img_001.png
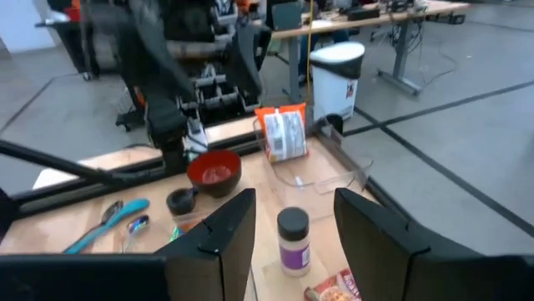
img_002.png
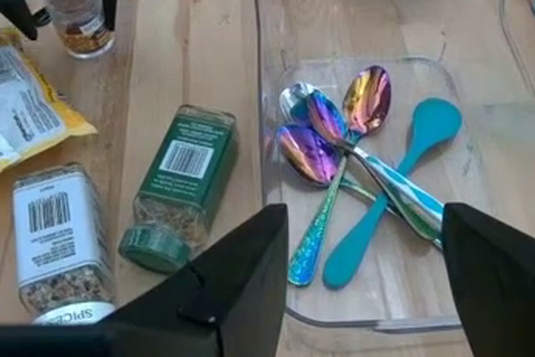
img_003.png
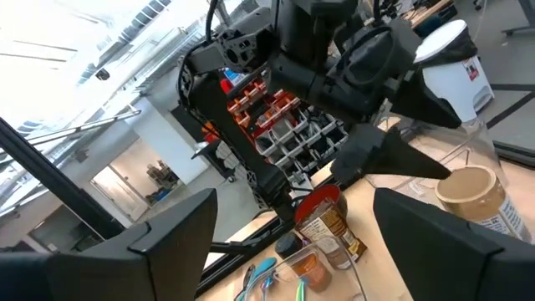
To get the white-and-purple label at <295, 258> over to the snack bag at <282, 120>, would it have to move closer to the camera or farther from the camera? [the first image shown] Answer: Farther
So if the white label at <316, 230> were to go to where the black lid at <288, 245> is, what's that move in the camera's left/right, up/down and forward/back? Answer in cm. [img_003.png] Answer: 4.5 centimetres left, 2.4 centimetres down, 0.1 centimetres back
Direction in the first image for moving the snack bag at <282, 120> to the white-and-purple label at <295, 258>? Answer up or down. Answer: Down
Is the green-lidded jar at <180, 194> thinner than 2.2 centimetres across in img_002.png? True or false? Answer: False
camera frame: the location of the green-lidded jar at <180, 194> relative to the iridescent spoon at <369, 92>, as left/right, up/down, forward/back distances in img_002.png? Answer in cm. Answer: 12.3 centimetres left, 6.9 centimetres down, 7.4 centimetres back
